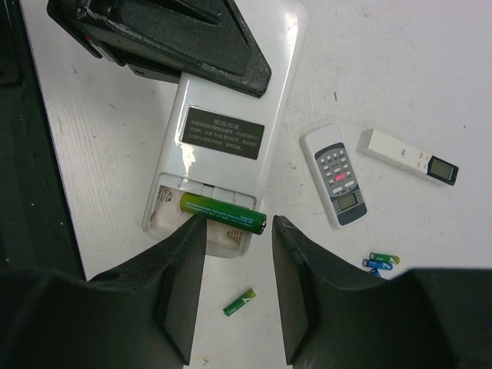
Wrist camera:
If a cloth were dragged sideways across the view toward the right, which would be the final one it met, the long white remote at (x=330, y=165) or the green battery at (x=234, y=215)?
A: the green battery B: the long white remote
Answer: B
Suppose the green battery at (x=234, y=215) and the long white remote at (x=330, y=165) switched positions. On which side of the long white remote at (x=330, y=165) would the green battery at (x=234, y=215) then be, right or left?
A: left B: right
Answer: B
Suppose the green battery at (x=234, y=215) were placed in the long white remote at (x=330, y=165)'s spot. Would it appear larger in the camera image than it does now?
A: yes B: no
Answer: B
